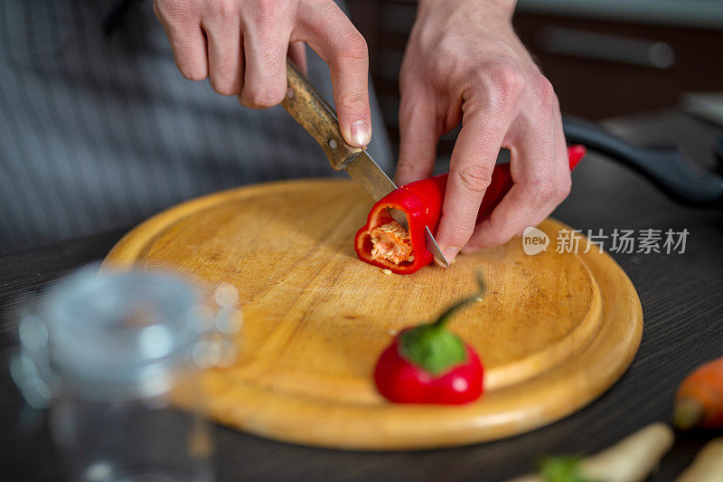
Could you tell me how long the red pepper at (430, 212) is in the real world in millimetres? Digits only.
134
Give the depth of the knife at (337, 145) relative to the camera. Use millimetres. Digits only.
484
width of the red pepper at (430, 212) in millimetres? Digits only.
42
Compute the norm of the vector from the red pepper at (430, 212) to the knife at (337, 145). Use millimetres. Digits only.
63
